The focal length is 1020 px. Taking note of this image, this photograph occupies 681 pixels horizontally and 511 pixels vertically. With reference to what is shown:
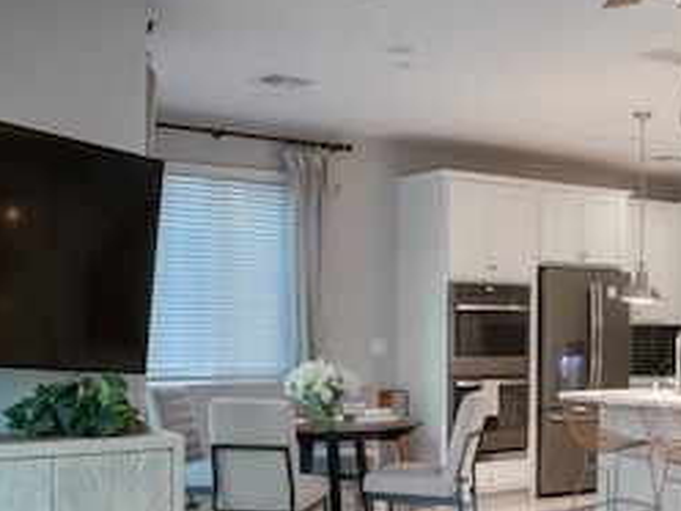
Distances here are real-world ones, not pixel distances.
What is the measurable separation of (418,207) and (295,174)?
0.94 metres

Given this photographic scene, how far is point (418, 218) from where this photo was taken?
778 centimetres

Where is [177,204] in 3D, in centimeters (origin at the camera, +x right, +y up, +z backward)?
(-105, 32, -726)

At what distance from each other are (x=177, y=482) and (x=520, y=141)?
4.75 meters

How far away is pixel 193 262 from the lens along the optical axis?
728 cm

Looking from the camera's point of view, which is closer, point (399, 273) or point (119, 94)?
point (119, 94)

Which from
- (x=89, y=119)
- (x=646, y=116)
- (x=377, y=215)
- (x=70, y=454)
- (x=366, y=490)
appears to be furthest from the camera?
(x=377, y=215)

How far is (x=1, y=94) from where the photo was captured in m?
4.31

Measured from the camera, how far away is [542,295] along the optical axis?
7.81m

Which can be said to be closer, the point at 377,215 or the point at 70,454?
the point at 70,454

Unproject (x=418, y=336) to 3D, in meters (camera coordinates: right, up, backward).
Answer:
(0.60, -0.61, -7.72)

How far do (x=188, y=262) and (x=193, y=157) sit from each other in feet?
2.32

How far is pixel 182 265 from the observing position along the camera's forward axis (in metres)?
7.25

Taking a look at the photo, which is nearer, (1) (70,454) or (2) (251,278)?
(1) (70,454)

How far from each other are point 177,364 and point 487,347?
218 centimetres

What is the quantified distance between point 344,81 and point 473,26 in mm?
1383

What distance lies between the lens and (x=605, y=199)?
8.30 meters

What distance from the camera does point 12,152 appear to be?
3.97 metres

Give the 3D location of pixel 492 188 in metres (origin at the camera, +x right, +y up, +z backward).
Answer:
(1.15, 0.50, -7.70)

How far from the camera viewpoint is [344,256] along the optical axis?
7792mm

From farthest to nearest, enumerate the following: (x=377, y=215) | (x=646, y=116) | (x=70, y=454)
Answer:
(x=377, y=215), (x=646, y=116), (x=70, y=454)

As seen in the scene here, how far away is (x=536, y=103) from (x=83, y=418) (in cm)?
366

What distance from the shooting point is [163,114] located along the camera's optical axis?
7289 millimetres
